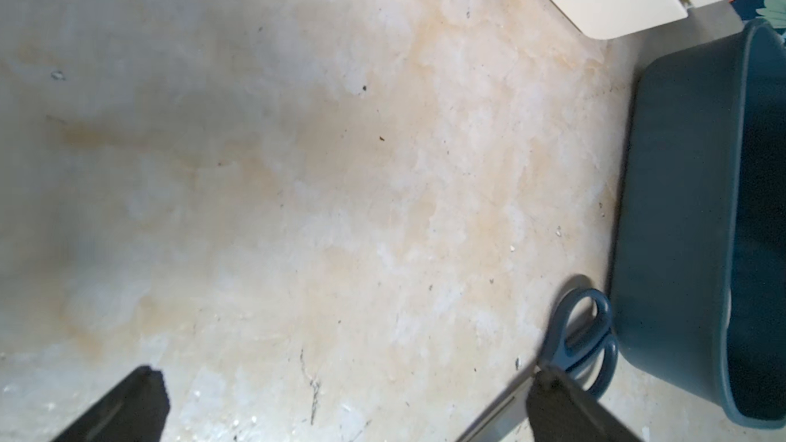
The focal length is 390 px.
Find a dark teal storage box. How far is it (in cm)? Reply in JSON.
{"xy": [714, 196], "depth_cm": 22.4}
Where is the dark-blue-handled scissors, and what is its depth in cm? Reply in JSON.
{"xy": [573, 354], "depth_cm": 23.1}
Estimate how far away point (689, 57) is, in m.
0.265
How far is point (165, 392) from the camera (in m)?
0.095
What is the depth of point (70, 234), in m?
0.117
